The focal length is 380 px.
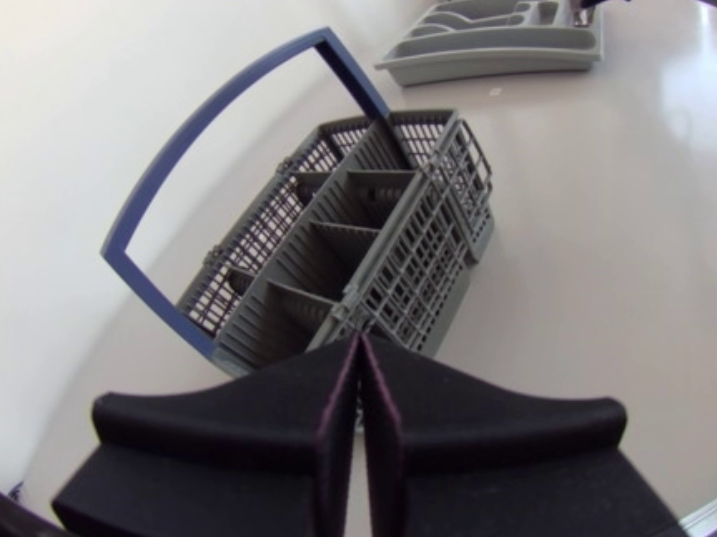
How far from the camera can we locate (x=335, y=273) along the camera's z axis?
11.06 inches

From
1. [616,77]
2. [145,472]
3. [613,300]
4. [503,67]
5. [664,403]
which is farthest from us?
[503,67]

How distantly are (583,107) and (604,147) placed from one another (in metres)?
0.079

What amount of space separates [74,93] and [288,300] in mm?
597

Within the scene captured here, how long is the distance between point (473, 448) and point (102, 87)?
2.431 ft

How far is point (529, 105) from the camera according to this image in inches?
15.39

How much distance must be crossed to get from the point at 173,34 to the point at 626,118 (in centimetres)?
75.5

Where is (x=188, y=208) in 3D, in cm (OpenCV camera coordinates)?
(-33.5, -11.4, 68.4)

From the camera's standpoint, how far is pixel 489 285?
11.24 inches

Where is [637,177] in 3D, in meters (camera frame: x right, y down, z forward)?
(0.249, -0.077, 0.261)

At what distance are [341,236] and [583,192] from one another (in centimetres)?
21.7

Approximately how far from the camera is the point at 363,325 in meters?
0.207

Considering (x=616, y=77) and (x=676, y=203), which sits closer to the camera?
(x=676, y=203)

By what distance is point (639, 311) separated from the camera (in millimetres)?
207

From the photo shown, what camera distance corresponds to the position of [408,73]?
538mm

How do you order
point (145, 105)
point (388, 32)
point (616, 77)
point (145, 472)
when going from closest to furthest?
point (145, 472) < point (616, 77) < point (145, 105) < point (388, 32)

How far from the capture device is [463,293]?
29.0 centimetres

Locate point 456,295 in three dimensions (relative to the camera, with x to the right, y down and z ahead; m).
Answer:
(0.075, 0.021, 0.282)

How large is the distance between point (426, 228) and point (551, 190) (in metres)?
0.155

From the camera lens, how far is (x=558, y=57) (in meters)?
0.373

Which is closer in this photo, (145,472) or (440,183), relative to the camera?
(145,472)

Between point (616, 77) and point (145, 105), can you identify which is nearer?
point (616, 77)

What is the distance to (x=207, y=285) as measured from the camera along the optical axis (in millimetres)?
274
